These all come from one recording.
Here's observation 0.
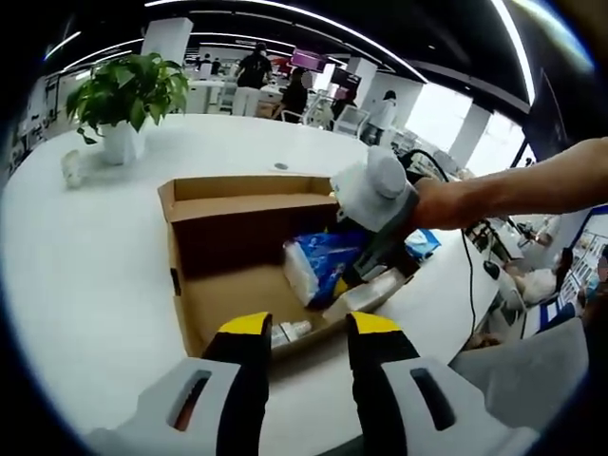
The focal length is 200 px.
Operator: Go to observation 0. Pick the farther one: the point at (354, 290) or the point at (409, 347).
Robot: The point at (354, 290) is deeper.
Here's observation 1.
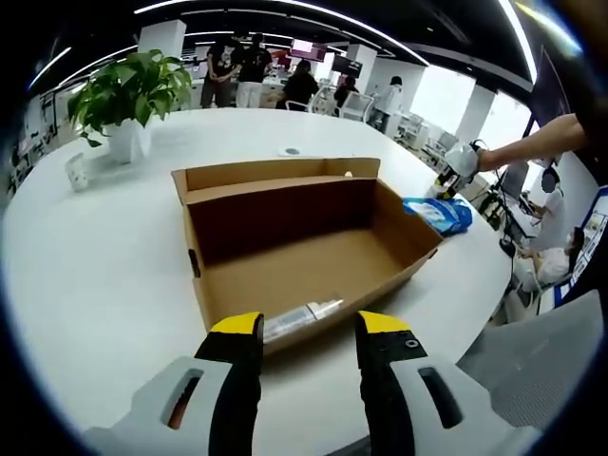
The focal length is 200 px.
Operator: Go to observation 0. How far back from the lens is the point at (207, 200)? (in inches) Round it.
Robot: It's about 12 inches away.
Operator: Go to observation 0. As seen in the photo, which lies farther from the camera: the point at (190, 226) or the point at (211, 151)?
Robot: The point at (211, 151) is farther.
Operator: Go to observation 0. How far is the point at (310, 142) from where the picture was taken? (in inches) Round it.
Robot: The point at (310, 142) sits about 32 inches away.
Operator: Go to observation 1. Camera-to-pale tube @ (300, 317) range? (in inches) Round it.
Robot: Its depth is about 7 inches.
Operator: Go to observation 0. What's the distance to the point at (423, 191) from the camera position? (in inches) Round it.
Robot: Approximately 7 inches.
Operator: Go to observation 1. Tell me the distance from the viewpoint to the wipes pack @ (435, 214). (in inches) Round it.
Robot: Roughly 15 inches.
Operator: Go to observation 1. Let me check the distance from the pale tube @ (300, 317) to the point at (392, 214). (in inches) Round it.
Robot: About 8 inches, straight-line.
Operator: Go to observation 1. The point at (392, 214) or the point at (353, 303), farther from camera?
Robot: The point at (392, 214) sits farther back.
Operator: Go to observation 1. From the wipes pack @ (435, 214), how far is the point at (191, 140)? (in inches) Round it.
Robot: It comes to 27 inches.
